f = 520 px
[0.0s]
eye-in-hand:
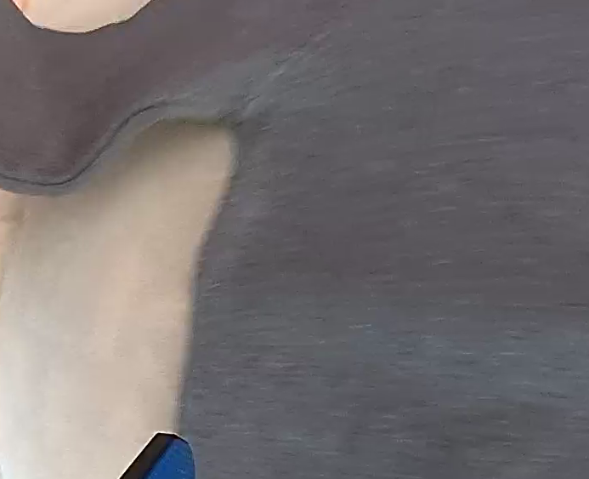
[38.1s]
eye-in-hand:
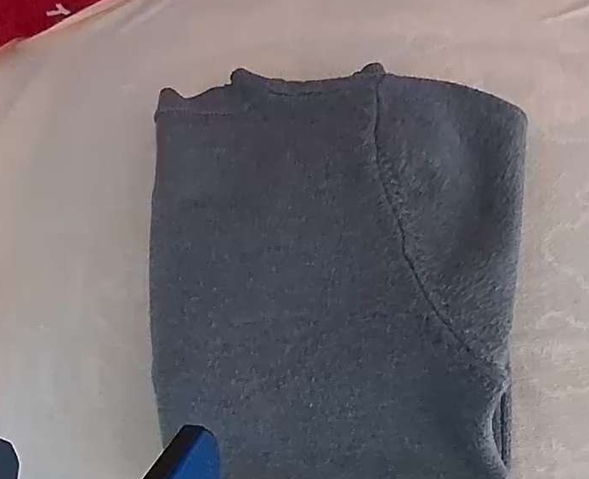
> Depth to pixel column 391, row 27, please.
0.372 meters
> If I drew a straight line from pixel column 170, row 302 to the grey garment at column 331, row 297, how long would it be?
0.098 meters
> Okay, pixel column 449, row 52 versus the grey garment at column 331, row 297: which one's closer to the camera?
the grey garment at column 331, row 297
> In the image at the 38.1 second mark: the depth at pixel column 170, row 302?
0.304 meters
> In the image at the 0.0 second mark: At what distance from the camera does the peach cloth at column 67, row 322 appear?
0.262 meters
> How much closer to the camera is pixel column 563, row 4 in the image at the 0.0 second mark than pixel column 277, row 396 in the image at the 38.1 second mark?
0.089 meters
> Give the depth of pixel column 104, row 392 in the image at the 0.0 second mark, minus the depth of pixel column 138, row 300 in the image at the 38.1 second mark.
-0.145 meters
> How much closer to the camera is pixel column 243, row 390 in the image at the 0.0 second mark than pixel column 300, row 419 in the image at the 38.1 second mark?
0.075 meters
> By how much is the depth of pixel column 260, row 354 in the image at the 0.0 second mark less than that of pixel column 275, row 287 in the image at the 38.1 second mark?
0.084 meters
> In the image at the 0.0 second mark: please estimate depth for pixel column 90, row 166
0.276 meters
